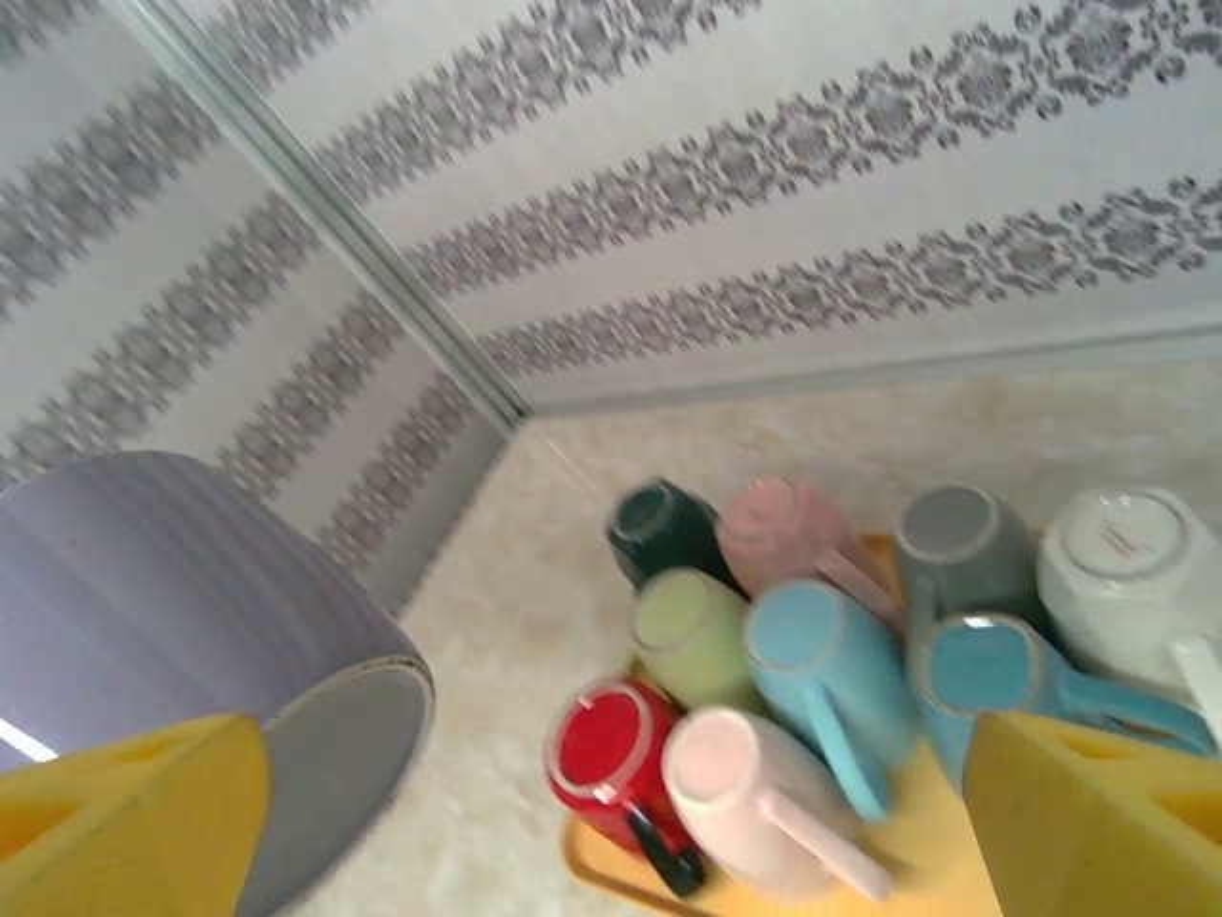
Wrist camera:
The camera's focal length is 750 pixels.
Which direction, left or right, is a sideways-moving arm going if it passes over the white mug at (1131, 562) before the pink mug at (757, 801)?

left

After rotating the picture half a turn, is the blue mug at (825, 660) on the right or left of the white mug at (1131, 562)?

right

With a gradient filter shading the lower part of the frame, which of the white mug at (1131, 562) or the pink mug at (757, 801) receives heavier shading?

the pink mug

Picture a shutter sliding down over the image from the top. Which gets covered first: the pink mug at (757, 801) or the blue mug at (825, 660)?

the blue mug

